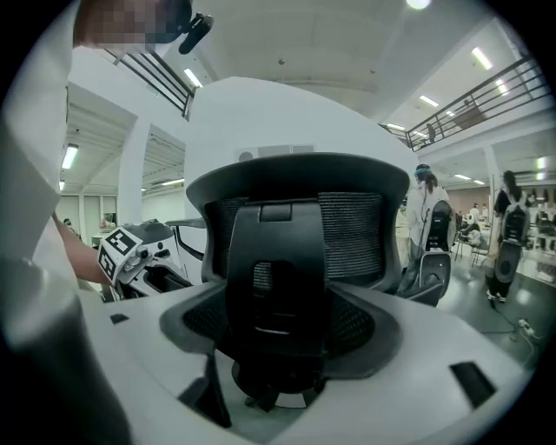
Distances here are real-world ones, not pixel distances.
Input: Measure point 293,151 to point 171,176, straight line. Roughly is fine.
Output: 4.1 m
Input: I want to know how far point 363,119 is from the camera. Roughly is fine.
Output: 1.6 m
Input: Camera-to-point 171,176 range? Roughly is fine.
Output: 3.4 m
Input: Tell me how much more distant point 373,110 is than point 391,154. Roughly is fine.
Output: 2.4 m
